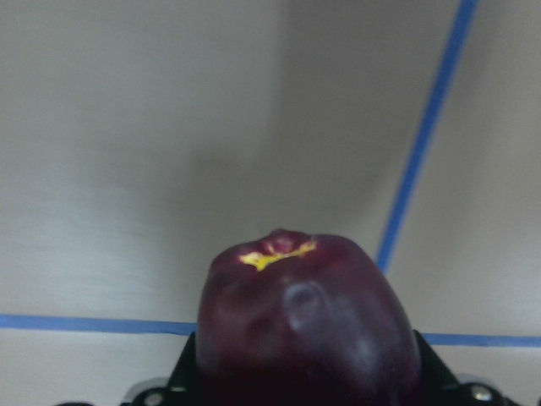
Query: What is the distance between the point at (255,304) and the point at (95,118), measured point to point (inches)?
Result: 4.9
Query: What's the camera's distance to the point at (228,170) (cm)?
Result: 21.5
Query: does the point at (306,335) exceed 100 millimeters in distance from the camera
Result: Yes
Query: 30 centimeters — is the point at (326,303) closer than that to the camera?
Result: Yes
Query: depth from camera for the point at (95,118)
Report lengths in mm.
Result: 196
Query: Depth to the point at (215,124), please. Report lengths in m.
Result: 0.205
